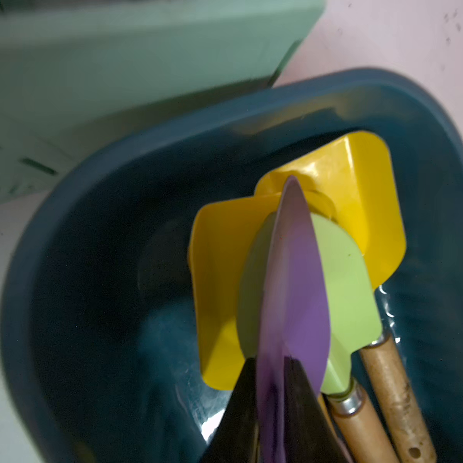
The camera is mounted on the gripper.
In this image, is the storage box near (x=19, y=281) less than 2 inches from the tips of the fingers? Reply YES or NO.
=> NO.
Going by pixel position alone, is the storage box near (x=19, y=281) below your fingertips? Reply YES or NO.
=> NO.
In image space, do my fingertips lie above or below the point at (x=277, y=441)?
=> Above.
